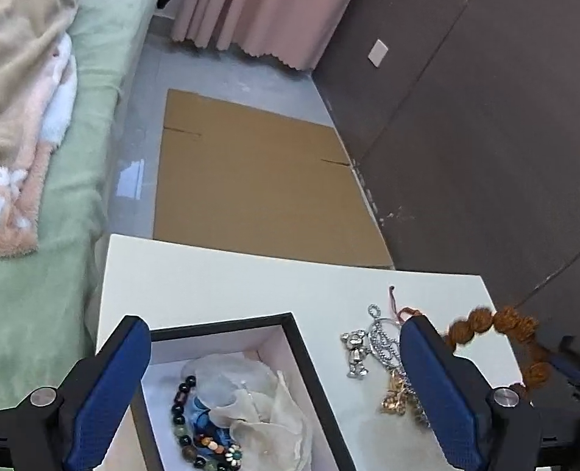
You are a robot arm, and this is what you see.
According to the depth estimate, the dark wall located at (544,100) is 67 cm from the camera.
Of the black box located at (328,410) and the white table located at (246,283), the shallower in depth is the black box.
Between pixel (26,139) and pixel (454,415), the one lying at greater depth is pixel (26,139).
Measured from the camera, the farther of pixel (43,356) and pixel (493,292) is pixel (493,292).
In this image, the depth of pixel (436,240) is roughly 96 cm.
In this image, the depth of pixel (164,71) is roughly 127 cm.
